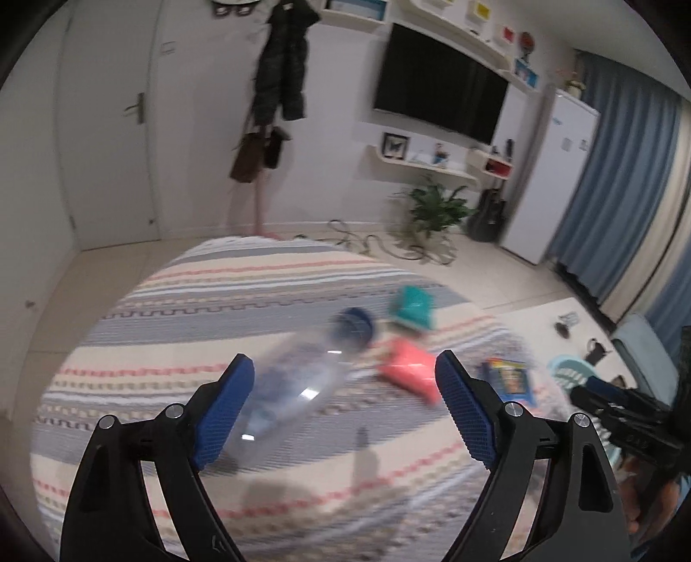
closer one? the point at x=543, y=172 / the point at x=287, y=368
point at x=287, y=368
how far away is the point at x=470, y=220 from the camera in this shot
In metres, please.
2.27
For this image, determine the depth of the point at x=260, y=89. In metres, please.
0.82
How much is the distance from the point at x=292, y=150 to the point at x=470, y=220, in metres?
1.73
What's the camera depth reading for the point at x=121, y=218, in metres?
1.30
